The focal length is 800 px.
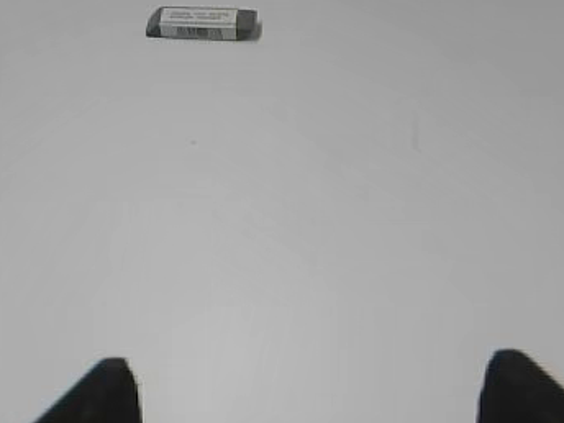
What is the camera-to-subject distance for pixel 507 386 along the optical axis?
0.338 ft

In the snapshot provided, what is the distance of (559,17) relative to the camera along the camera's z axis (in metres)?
0.449

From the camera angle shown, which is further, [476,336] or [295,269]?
[295,269]

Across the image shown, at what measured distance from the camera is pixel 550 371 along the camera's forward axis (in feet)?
1.116

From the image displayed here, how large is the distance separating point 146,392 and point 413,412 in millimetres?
117

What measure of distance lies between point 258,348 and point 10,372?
11.2 centimetres

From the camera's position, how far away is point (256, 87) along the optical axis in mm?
444

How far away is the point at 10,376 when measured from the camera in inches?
14.43

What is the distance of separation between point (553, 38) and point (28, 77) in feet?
0.956

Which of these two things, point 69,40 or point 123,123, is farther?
point 69,40

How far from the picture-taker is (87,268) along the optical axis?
0.393 m

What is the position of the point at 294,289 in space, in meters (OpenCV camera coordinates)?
(0.006, 0.036, 0.375)

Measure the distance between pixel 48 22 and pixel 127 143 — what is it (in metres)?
0.107

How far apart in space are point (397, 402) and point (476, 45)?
0.210m

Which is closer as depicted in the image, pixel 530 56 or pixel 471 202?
pixel 471 202

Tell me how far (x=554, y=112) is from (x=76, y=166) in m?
0.250

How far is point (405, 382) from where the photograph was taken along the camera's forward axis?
34.4cm

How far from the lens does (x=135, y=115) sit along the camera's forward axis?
0.442 metres

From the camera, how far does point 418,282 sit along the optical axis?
36.9cm

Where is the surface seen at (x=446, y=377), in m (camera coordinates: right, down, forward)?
(0.071, 0.072, 0.343)

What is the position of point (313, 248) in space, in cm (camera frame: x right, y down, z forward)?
(1.5, 1.8, 38.6)

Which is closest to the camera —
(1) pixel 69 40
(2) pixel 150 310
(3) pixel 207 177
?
(2) pixel 150 310

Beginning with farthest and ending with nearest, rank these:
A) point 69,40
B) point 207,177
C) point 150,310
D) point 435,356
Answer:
point 69,40 > point 207,177 > point 150,310 > point 435,356
